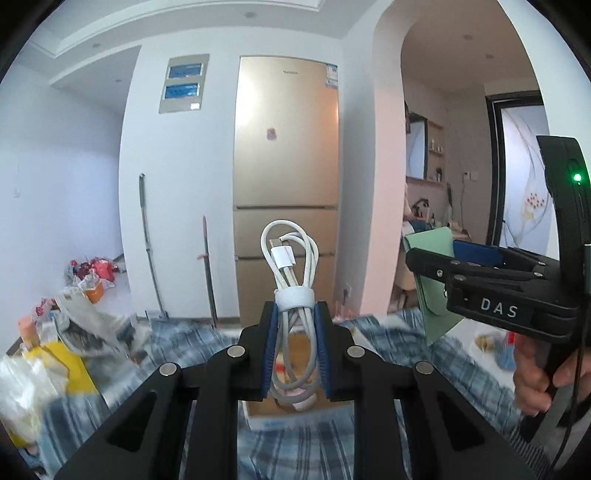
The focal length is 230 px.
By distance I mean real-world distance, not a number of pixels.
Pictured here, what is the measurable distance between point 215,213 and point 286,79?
0.986 meters

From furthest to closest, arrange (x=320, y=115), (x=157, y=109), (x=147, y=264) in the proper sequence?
(x=147, y=264), (x=157, y=109), (x=320, y=115)

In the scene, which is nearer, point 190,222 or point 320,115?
point 320,115

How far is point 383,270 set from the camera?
4.568 feet

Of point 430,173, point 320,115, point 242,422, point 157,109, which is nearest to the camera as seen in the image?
point 242,422

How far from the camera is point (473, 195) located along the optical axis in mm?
1550

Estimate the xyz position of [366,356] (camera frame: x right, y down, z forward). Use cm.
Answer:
(2.4, 3.7, 6.9)

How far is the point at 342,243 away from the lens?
1.689 metres

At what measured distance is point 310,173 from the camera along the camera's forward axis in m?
1.064

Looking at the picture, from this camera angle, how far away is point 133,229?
4.512ft

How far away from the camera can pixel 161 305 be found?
1.563 m

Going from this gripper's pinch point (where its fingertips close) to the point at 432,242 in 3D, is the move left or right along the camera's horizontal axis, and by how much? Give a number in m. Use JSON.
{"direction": "right", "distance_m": 0.124}

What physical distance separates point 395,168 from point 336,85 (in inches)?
23.87

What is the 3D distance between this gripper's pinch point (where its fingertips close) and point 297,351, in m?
0.339

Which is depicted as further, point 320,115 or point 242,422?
point 320,115

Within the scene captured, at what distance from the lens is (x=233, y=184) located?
1.001 metres

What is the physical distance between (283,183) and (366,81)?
94.2 centimetres

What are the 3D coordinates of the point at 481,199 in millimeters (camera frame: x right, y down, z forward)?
(1647, -438, 1468)

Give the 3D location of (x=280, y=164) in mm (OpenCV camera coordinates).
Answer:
(-70, -398, 1022)

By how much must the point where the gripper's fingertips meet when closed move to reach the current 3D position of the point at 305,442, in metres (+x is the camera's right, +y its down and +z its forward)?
(0.014, 0.231, 0.098)

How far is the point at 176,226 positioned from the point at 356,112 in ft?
4.908

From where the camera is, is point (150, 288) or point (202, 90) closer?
point (202, 90)

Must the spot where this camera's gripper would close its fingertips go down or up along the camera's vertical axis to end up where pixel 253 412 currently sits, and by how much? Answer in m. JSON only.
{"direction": "down", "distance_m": 0.213}

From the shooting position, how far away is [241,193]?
1.019 metres

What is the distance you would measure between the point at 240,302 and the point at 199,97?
1418 millimetres

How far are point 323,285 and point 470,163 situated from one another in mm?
1802

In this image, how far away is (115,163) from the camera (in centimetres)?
246.1
